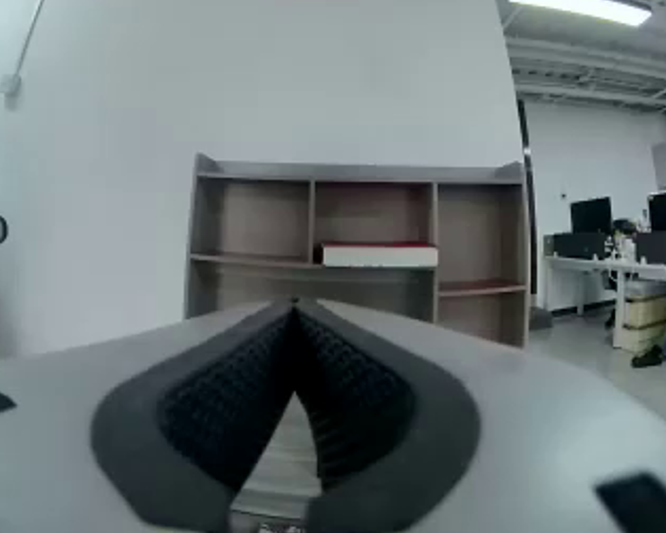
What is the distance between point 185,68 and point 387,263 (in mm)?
861

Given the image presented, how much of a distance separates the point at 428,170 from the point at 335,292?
0.437 meters

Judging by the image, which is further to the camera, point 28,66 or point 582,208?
point 582,208

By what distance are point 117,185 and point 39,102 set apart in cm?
53.7

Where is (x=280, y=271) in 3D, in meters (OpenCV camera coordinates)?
(-0.147, 0.018, 0.914)

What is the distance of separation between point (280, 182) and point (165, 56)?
0.609 m

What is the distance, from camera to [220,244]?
899mm

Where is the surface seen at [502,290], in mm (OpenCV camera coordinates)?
(427, 80, 807)

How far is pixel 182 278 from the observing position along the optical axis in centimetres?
91.0

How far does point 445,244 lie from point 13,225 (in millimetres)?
1485

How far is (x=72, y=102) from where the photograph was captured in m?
0.809

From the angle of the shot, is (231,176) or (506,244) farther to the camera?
(506,244)

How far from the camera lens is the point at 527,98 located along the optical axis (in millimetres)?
3448

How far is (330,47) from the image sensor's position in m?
0.826

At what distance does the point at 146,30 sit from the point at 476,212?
1.269m

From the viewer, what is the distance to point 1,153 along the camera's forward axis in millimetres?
820

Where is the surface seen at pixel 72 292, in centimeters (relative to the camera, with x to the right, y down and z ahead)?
(-84.6, 15.1, 90.7)

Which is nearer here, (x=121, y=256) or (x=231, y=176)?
(x=231, y=176)

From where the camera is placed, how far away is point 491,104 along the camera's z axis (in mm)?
877

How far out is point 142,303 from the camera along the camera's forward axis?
0.917 m

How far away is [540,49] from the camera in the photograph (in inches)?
90.82
